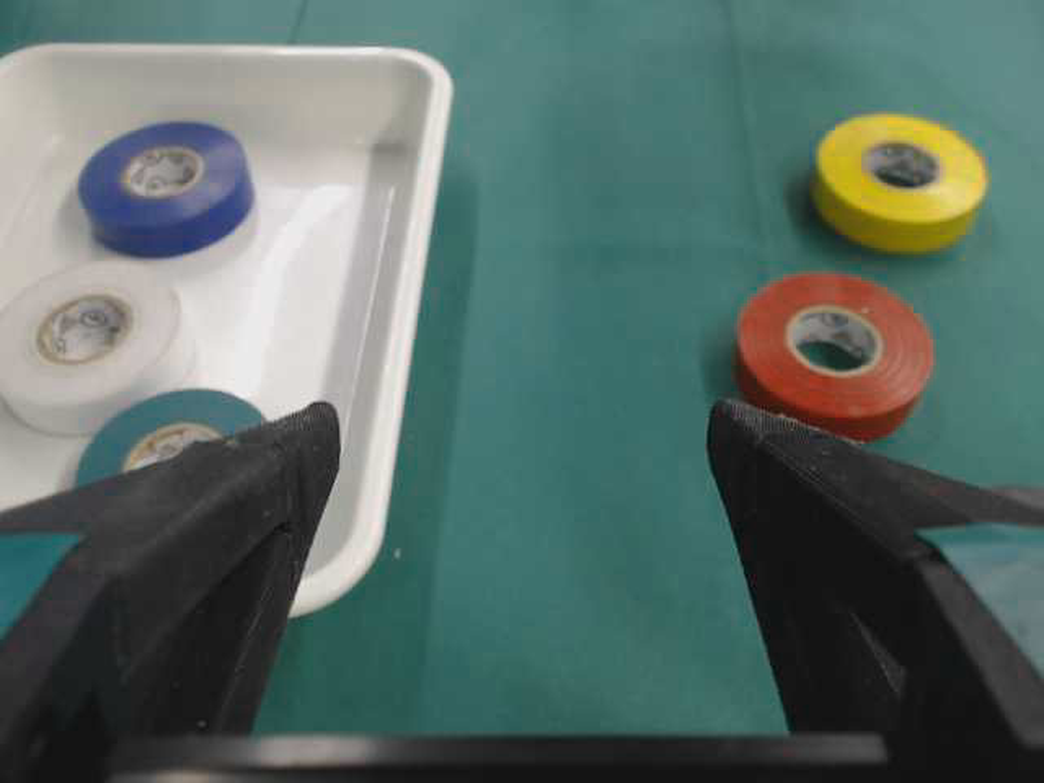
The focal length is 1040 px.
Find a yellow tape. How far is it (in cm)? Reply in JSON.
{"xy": [901, 186], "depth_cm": 49.4}
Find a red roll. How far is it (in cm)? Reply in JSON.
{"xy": [860, 400], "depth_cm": 38.5}
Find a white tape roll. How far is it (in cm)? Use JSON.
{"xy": [95, 341], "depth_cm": 41.6}
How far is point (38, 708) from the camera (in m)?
0.09
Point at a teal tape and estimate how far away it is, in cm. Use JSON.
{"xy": [204, 408], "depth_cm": 38.7}
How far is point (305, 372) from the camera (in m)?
0.42
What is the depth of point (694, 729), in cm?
32.8
